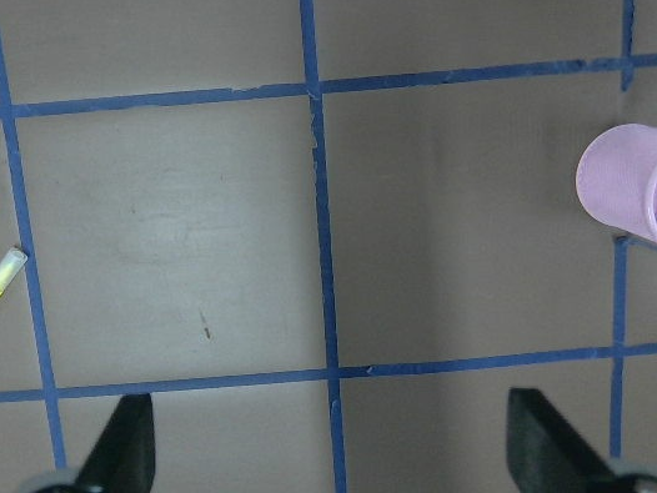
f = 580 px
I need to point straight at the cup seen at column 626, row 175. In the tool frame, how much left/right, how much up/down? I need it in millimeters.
Right 220 mm and up 45 mm.
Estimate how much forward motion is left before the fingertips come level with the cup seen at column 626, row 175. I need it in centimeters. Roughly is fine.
24 cm.
